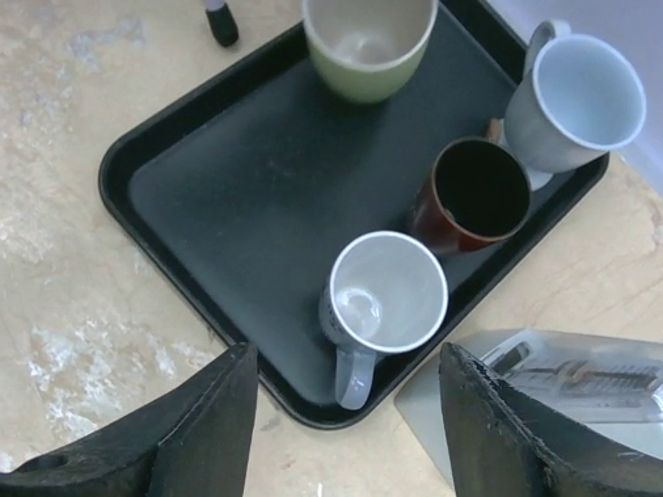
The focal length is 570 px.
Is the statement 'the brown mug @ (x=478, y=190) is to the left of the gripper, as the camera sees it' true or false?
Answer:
false
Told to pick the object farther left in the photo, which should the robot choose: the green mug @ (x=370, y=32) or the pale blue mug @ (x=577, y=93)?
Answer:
the green mug
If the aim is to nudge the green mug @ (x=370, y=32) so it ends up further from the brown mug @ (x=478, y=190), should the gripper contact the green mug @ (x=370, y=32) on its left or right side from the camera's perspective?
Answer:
right
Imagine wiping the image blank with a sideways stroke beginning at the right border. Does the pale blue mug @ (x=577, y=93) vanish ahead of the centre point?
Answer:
yes
